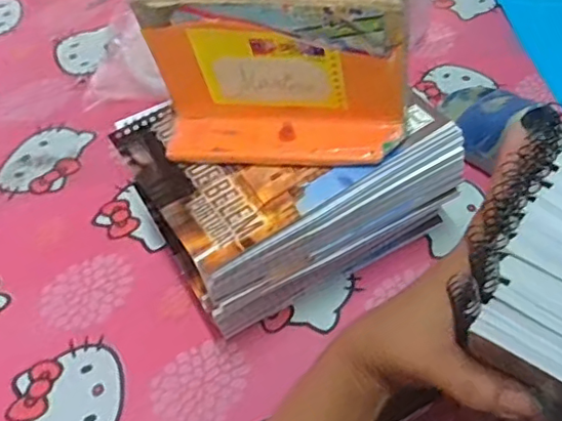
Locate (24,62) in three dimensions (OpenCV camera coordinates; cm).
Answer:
(-26.9, -16.4, 72.1)

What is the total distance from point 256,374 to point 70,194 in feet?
0.841

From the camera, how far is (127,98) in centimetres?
64.0

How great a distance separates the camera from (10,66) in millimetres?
721

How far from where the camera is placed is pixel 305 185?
400 millimetres

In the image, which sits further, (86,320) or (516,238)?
(86,320)

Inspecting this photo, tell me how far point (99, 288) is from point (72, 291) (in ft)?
0.069

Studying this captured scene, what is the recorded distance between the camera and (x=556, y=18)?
629 millimetres

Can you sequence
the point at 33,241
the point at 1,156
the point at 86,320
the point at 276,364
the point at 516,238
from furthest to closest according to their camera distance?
the point at 1,156 > the point at 33,241 > the point at 86,320 > the point at 276,364 > the point at 516,238

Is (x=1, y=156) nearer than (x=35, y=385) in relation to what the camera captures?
No

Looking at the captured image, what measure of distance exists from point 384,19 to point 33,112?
1.462 ft

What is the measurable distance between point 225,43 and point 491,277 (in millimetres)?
224

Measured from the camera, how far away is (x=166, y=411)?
448mm

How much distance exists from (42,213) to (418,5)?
428 mm

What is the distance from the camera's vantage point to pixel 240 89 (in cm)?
40.1

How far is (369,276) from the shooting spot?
0.481 metres

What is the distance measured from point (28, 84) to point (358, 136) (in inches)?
17.26

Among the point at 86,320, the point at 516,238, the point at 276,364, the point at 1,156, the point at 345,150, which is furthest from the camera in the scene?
the point at 1,156

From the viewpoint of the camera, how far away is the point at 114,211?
0.569 m

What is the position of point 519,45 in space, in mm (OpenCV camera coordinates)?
(272, -190, 623)

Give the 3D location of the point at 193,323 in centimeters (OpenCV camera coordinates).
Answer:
(-6.1, 8.5, 48.6)

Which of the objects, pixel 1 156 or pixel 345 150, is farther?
pixel 1 156

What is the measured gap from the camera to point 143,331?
49.1cm
